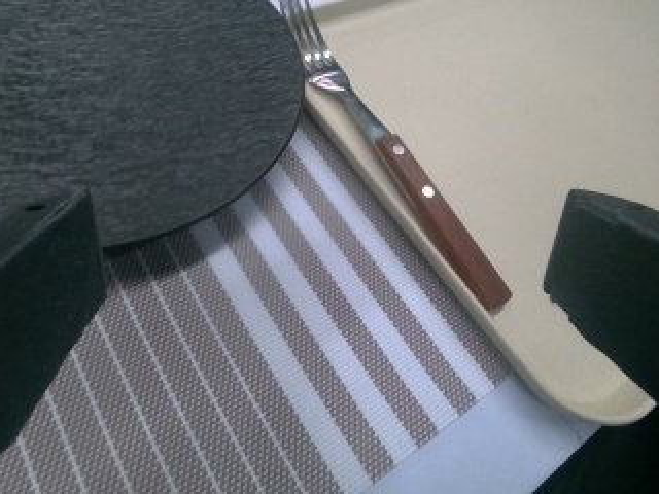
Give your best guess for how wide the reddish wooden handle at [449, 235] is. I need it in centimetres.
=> 1.5 centimetres
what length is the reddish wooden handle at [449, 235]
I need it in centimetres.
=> 9.8 centimetres
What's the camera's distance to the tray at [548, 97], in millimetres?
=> 278 millimetres
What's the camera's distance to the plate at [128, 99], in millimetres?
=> 219 millimetres
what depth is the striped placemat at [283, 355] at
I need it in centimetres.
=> 18.1 centimetres
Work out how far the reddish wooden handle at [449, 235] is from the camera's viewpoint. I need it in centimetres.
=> 20.5 centimetres
